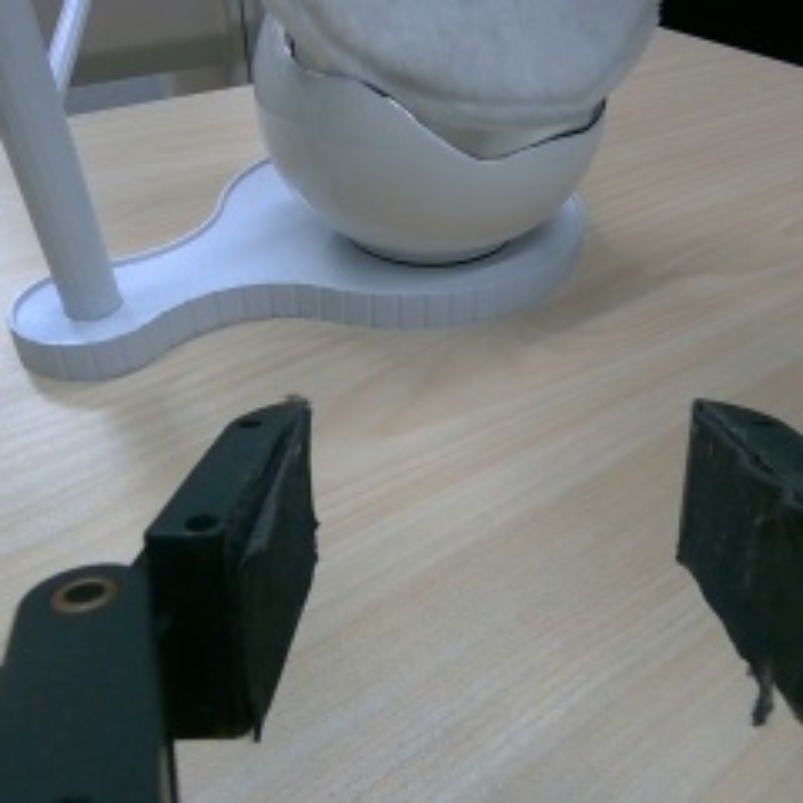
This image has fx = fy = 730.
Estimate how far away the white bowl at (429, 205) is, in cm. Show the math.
True size ≈ 11.2 cm
Edge pixels: (261, 119), (560, 203)
Size in the image = √((560 - 261)² + (203 - 119)²) = 311 px
Depth = focal length × true size / size in the image = 730 × 11.2 / 311 = 26.3 cm
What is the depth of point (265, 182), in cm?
34.5
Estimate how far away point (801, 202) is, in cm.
38.3
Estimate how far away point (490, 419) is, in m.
0.241
